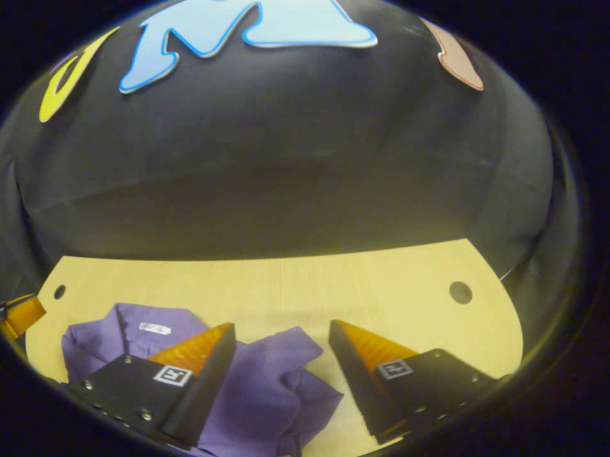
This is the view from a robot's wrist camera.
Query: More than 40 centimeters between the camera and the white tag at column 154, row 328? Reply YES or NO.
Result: NO
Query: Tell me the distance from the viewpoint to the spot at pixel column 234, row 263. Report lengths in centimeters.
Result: Looks like 31.3 centimeters.
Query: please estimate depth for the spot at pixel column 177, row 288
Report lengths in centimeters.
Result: Looks like 26.3 centimeters.
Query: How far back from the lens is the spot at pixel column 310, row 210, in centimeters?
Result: Somewhere near 26.7 centimeters.
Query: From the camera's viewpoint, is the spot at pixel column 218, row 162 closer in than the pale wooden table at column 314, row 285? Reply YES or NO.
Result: YES
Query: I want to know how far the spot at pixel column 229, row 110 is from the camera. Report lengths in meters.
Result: Estimated at 0.179 meters.
